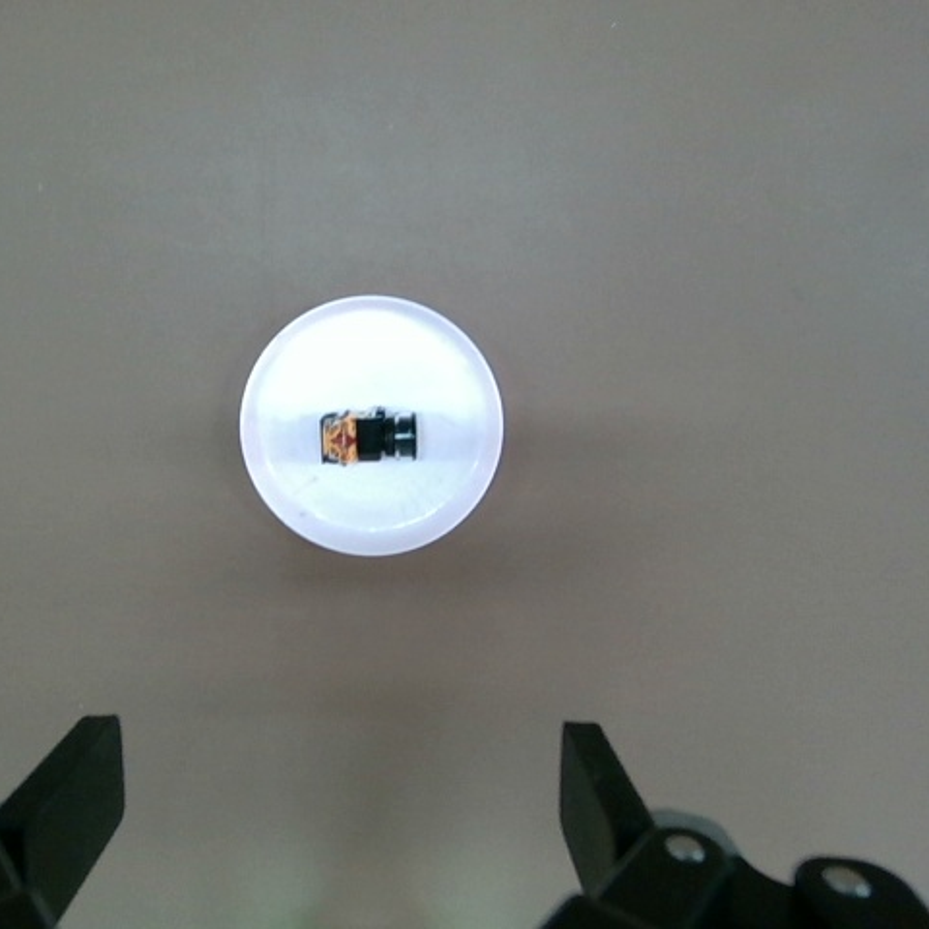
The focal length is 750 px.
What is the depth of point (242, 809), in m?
0.618
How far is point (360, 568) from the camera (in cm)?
57.4
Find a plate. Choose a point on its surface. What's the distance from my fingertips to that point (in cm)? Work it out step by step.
Where the fingertips would meet: pixel (348, 740), depth ≈ 16.4 cm
Plate: pixel (376, 519), depth ≈ 55.9 cm
Ahead = object depth - fingertip depth = 55.9 - 16.4 = 39.5 cm
Right of the fingertips ≈ -0.5 cm
Down from the fingertips ≈ -2.1 cm
Total distance = √(ahead² + right² + down²) = √(39.5² + (-0.5)² + (-2.1)²) = 39.6 cm
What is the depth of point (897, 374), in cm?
54.6
